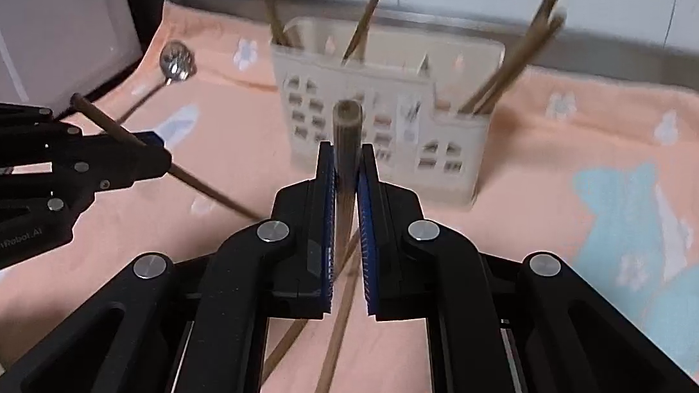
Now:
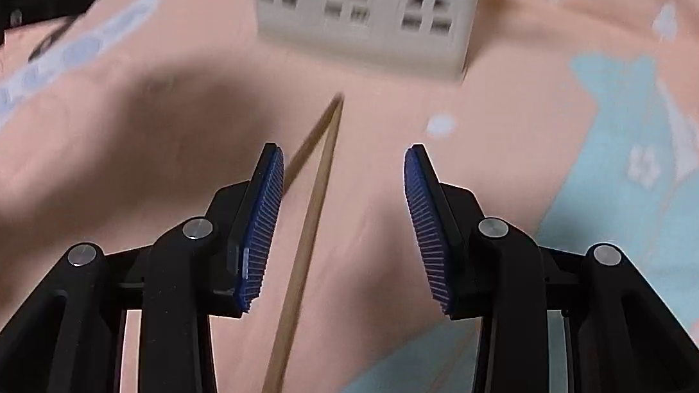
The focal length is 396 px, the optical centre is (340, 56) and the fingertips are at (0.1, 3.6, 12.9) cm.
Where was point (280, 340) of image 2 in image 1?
out of view
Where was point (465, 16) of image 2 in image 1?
[475, 157]
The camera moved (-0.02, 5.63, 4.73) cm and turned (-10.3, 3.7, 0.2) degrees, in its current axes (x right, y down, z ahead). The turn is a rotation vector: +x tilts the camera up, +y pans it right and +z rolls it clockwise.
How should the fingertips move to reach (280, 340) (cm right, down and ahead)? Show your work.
In image 1: out of view, so can't triangulate
Estimated depth ≈ 16.5 cm
Right of the camera ≈ -3.1 cm
Down from the camera ≈ 14.8 cm
Offset = (right, down, depth) - fingertips = (-3.1, 14.8, 16.5) - (0.1, 3.6, 12.9) = (-3.2, 11.2, 3.6) cm
Between the fingers? no
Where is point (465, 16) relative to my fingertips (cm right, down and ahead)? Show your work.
In image 1: (475, 157)
Lens distortion: too large to triangulate
Estimated depth ≈ 27.7 cm
Right of the camera ≈ 9.1 cm
Down from the camera ≈ -2.9 cm
Offset = (right, down, depth) - fingertips = (9.1, -2.9, 27.7) - (0.1, 3.6, 12.9) = (9.0, -6.5, 14.8) cm
Between the fingers? no
